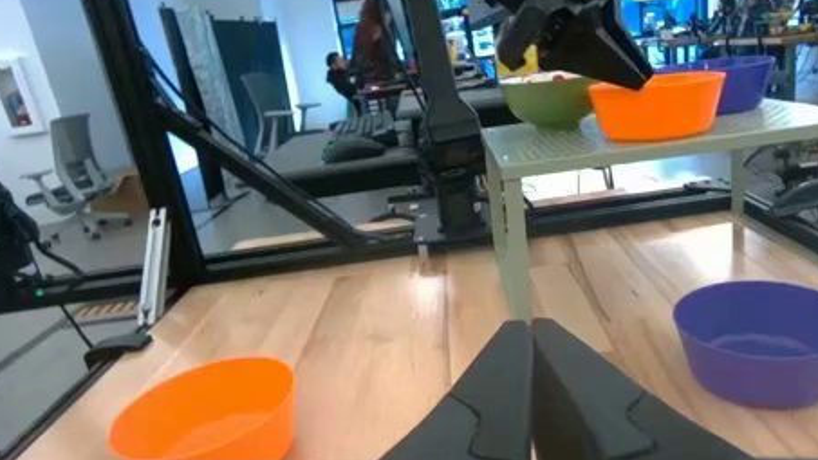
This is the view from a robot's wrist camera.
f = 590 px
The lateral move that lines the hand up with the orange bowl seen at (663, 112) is 0.143 m right.
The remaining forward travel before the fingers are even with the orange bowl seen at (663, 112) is 0.394 m.
